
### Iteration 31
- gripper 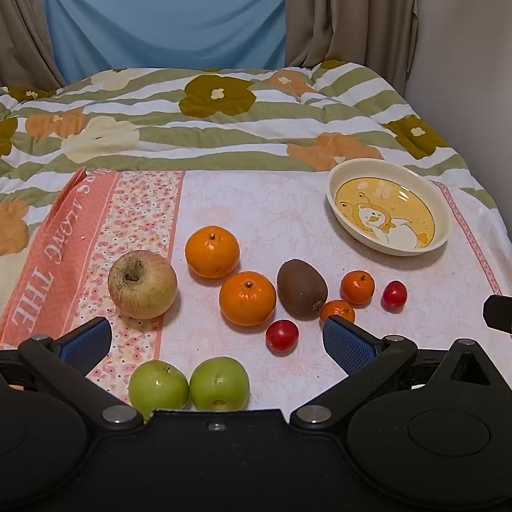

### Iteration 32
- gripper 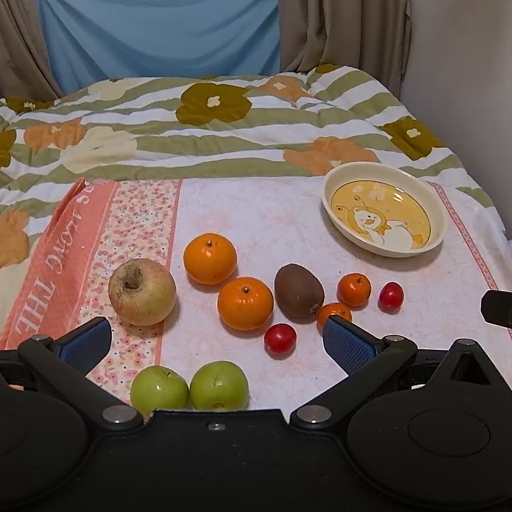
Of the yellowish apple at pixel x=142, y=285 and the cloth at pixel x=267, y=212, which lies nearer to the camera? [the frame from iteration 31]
the yellowish apple
